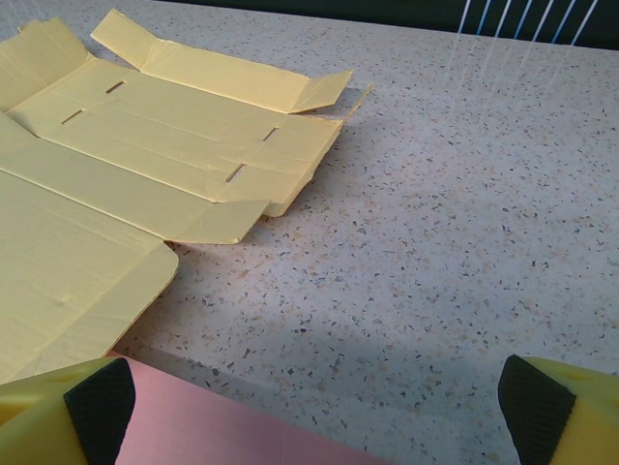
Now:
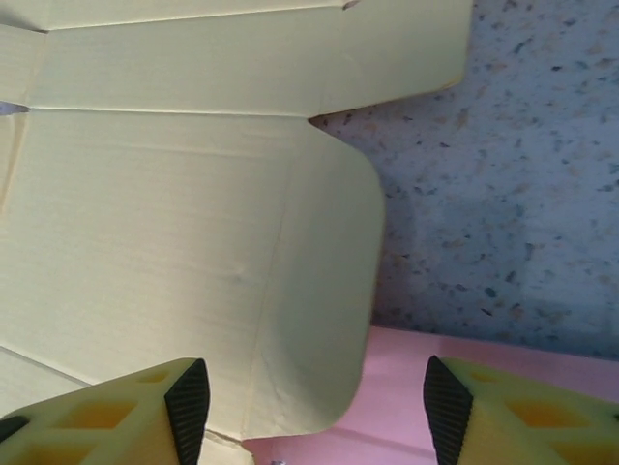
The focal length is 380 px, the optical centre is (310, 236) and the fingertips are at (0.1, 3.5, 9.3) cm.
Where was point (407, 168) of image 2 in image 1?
[205, 288]
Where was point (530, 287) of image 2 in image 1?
[238, 374]
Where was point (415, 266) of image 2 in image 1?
[180, 344]
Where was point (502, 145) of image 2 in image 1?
[257, 294]
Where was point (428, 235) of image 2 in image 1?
[197, 328]
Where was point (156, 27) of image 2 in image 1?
[111, 166]
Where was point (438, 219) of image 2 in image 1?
[207, 320]
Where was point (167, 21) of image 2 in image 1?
[120, 167]
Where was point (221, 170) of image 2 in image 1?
[96, 244]
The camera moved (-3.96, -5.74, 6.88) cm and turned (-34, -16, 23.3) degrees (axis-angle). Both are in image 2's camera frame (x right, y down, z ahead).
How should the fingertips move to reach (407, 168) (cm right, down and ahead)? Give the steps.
In image 1: (205, 288)
Lens distortion: small
Without the rotation = (205, 288) rotated by (34, 16, -23.3) degrees = (292, 75)
Disparity in x = 292 − 407 = -115 px
Pixels from centre = 292 − 310 = -18 px
Depth = (focal length × move right − pixels from centre × move ahead) / disparity = (380 × (-3.96) − (-18) × 6.88) / (-115) = (-1504.8 − (-123.84)) / (-115) = -1380.96 / (-115) = 12.0 cm
Right of the camera = (x − centre x) × depth / focal length = (407 − 310) × 12.0 / 380 = 3.1 cm
Down from the camera = (y − centre y) × depth / focal length = (168 − 236) × 12.0 / 380 = -2.1 cm
From the fingertips = (right, down, depth) − fingertips = (3.1, -2.1, 12.0) − (0.1, 3.5, 9.3) = (3.0, -5.6, 2.7) cm
Is that point where the fingertips would close? no
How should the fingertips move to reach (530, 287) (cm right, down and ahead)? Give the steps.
In image 1: (238, 374)
Lens distortion: small
Without the rotation = (238, 374) rotated by (34, 16, -23.3) degrees = (358, 140)
Disparity in x = 358 − 530 = -172 px
Pixels from centre = 358 − 310 = 48 px
Depth = (focal length × move right − pixels from centre × move ahead) / disparity = (380 × (-3.96) − 48 × 6.88) / (-172) = (-1504.8 − 330.24) / (-172) = -1835.04 / (-172) = 10.7 cm
Right of the camera = (x − centre x) × depth / focal length = (530 − 310) × 10.7 / 380 = 6.2 cm
Down from the camera = (y − centre y) × depth / focal length = (287 − 236) × 10.7 / 380 = 1.4 cm
From the fingertips = (right, down, depth) − fingertips = (6.2, 1.4, 10.7) − (0.1, 3.5, 9.3) = (6.1, -2.1, 1.4) cm
Is that point where the fingertips would close? no
